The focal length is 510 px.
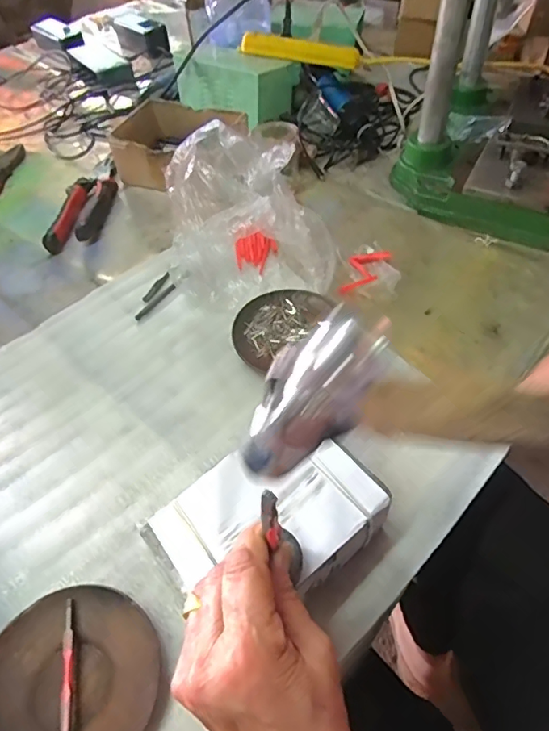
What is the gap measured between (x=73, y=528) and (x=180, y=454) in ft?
0.329

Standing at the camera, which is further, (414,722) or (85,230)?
(85,230)

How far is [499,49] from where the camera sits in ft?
3.496

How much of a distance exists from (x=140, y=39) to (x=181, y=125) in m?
0.472

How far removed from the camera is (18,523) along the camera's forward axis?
40.3 cm

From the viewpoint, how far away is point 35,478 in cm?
42.8

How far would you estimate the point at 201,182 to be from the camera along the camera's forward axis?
541mm

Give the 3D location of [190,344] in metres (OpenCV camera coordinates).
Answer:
(-0.085, -0.022, 0.514)

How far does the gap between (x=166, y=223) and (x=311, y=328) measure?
26.5 cm

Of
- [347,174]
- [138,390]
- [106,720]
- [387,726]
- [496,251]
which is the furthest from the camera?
[347,174]

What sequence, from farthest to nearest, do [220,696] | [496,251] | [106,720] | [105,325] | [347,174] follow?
1. [347,174]
2. [496,251]
3. [105,325]
4. [106,720]
5. [220,696]

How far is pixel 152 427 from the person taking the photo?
0.455 m

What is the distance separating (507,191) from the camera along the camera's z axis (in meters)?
0.604

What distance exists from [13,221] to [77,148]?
188 mm

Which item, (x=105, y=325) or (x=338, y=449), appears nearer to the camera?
(x=338, y=449)

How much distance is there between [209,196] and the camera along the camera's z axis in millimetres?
539

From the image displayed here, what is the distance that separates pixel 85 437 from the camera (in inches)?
17.78

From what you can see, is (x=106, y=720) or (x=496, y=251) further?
(x=496, y=251)

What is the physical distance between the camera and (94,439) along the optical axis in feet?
1.480

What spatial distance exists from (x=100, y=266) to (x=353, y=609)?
465 mm

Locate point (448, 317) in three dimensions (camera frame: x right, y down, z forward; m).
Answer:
(0.181, -0.050, 0.527)

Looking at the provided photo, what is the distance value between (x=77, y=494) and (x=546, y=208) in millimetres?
587

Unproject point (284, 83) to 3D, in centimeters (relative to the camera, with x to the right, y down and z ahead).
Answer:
(1.6, -43.5, 78.0)
